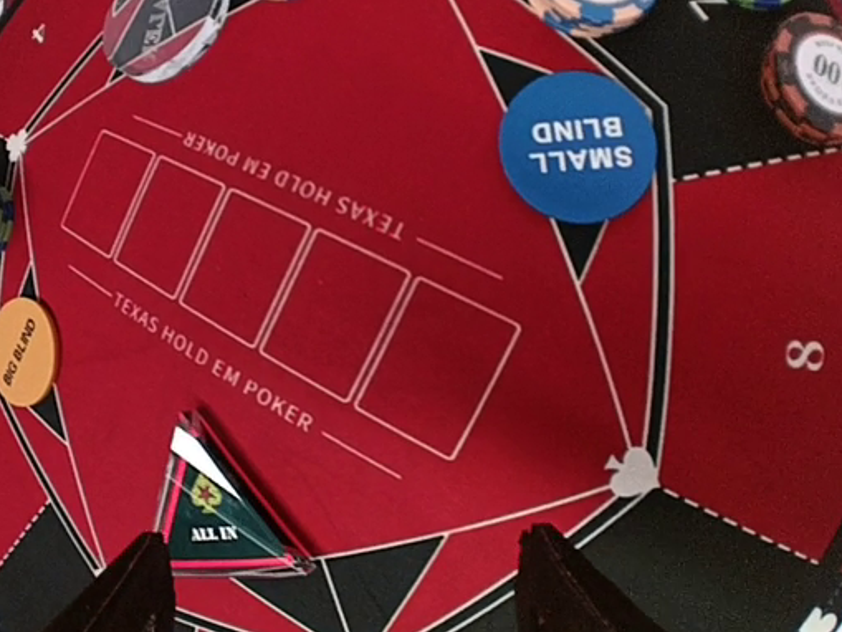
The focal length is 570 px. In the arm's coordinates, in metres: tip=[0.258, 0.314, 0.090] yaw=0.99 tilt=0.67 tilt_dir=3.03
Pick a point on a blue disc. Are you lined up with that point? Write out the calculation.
Blue disc: at (579, 149)
Where the gripper would land if lowered vertically: (429, 476)
Error right in the image ~ 0.050 m
Error up in the image ~ 0.096 m
Image right, in the arm's axes = (cos(yaw), sin(yaw)) = (cos(0.99), sin(0.99)) = (0.549, 0.836)
Image up, in the arm's axes = (-sin(yaw), cos(yaw)) = (-0.836, 0.549)
Move = error right * image right + error up * image up = 0.050 * (0.549, 0.836) + 0.096 * (-0.836, 0.549) = (-0.053, 0.095) m
New position = tip + move = (0.258, 0.314) + (-0.053, 0.095) = (0.205, 0.409) m
Distance to move = sqrt((-0.053)**2 + 0.095**2) = 0.109 m
Lined up (within 0.02 m)? 0.109 >= 0.02, so no
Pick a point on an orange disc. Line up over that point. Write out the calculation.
Orange disc: at (25, 348)
Where the gripper would land if lowered vertically: (429, 476)
Error right in the image ~ -0.174 m
Error up in the image ~ 0.038 m
Image right, in the arm's axes = (cos(yaw), sin(yaw)) = (cos(0.99), sin(0.99)) = (0.549, 0.836)
Image up, in the arm's axes = (-sin(yaw), cos(yaw)) = (-0.836, 0.549)
Move = error right * image right + error up * image up = -0.174 * (0.549, 0.836) + 0.038 * (-0.836, 0.549) = (-0.127, -0.125) m
New position = tip + move = (0.258, 0.314) + (-0.127, -0.125) = (0.131, 0.189) m
Distance to move = sqrt((-0.127)**2 + (-0.125)**2) = 0.178 m
Lined up before moving (within 0.02 m)? 0.178 >= 0.02, so no
